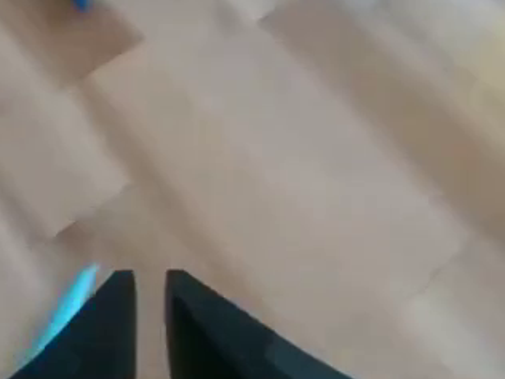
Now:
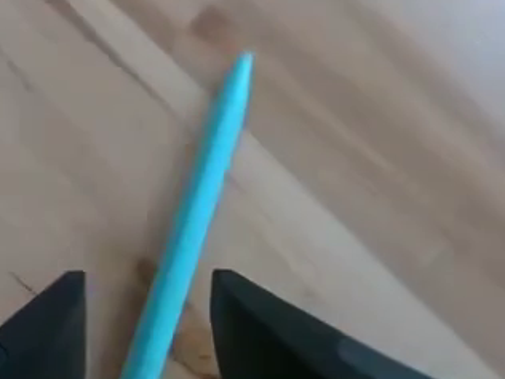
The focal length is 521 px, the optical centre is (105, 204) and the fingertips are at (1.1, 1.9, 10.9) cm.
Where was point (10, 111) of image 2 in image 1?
out of view
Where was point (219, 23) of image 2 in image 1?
[80, 234]
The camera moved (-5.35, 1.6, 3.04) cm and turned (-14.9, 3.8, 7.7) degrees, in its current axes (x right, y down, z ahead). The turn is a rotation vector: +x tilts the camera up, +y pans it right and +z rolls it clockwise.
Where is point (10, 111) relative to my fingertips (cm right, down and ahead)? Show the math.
Same point in image 1: out of view, so can't triangulate
Depth ≈ 13.9 cm
Right of the camera = (x - centre x) × depth / focal length = (10 - 105) × 13.9 / 521 = -2.5 cm
Down from the camera = (y - centre y) × depth / focal length = (111 - 204) × 13.9 / 521 = -2.5 cm
From the fingertips = (right, down, depth) - fingertips = (-2.5, -2.5, 13.9) - (1.1, 1.9, 10.9) = (-3.6, -4.4, 3.0) cm
Between the fingers? no
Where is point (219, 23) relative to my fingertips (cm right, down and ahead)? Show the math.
Same point in image 1: (80, 234)
Lens distortion: small
With the camera's turn undone = (80, 234) rotated by (14.9, -3.8, -7.7) degrees = (39, 103)
Disparity in x = 39 - 219 = -180 px
Pixels from centre = 39 - 105 = -66 px
Depth = (focal length × move right - pixels from centre × move ahead) / disparity = (521 × (-5.35) - (-66) × 3.04) / (-180) = (-2787.35 - (-200.64)) / (-180) = -2586.71 / (-180) = 14.4 cm
Right of the camera = (x - centre x) × depth / focal length = (219 - 105) × 14.4 / 521 = 3.2 cm
Down from the camera = (y - centre y) × depth / focal length = (23 - 204) × 14.4 / 521 = -5.0 cm
From the fingertips = (right, down, depth) - fingertips = (3.2, -5.0, 14.4) - (1.1, 1.9, 10.9) = (2.1, -6.9, 3.5) cm
Between the fingers? no
